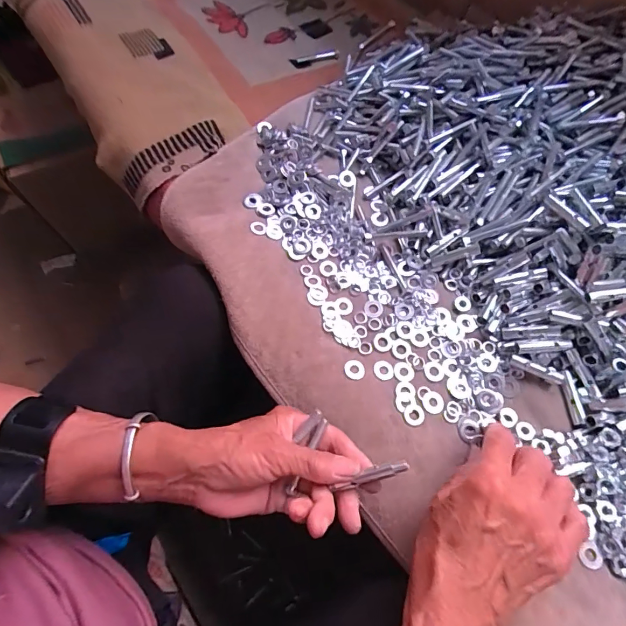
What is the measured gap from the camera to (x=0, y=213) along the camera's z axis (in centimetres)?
94.3

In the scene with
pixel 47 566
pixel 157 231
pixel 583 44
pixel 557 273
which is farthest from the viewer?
pixel 157 231

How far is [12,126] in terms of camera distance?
716mm

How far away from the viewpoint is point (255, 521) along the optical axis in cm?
69.7

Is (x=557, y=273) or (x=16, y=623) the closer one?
(x=16, y=623)

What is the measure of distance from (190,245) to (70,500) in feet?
0.736

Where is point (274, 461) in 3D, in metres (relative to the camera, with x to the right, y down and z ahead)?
(-0.026, 0.099, 0.286)

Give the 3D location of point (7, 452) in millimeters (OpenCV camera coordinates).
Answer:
(-199, 91, 279)

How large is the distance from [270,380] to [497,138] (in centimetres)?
30.8

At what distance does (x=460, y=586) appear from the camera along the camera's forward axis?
0.803 feet

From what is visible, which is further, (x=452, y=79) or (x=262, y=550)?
(x=262, y=550)

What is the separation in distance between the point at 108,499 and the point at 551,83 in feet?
1.733

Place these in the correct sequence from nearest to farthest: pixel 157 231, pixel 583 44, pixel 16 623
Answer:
pixel 16 623, pixel 583 44, pixel 157 231

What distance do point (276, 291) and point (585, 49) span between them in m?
0.395

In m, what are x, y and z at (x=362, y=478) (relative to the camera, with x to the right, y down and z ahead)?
(0.034, 0.113, 0.296)

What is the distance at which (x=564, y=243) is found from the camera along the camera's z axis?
0.359m

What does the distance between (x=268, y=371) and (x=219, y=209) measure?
0.170 meters

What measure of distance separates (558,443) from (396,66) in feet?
1.322

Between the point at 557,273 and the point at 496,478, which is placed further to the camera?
the point at 557,273

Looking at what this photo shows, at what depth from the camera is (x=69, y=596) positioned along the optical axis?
0.946 ft

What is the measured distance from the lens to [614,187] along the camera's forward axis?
1.196 feet

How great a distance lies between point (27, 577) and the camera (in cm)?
27.6

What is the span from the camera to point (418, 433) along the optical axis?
1.111 ft
